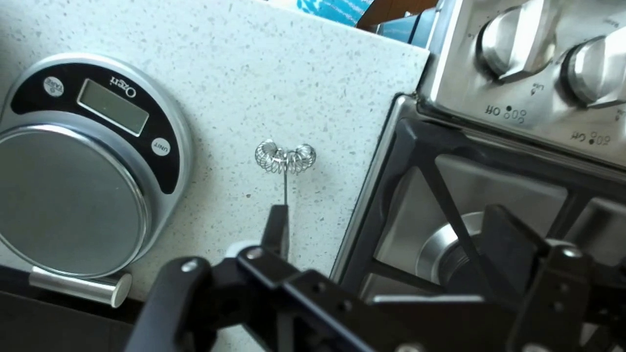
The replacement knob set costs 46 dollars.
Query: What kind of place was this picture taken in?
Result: It was taken in a kitchen, above a speckled light countertop next to a stove.
Query: Range to the spot seen at column 401, row 210, in cm? Return JSON.
Result: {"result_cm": 30.4}
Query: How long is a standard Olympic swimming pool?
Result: A standard Olympic swimming pool is 50 metres long.
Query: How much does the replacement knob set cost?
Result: The replacement knob set costs 46 dollars.
Query: Which is at a greater distance from the camera, the kitchen scale seen at column 68, row 195 or pixel column 608, row 273? Return JSON.
Result: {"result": "kitchen scale seen at column 68, row 195"}
Query: Camera-to-pixel column 609, row 89 range, in cm? Return JSON.
Result: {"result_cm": 24.9}
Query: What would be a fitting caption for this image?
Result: A robot gripper works over a kitchen counter between a digital scale and a gas stove.
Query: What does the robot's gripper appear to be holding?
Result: It appears to be holding a thin metal tool with a coiled wire head.
